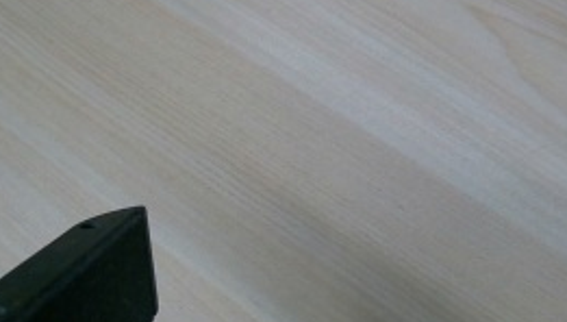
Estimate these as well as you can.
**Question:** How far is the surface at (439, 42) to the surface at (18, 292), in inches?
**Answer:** 6.9 in

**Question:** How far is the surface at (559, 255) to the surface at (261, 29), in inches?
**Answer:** 5.9 in

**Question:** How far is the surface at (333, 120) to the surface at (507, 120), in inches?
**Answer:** 2.7 in

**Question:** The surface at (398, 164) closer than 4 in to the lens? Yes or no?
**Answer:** No

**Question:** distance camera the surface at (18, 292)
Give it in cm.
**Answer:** 6.5 cm

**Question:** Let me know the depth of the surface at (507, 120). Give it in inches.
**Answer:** 7.0 in

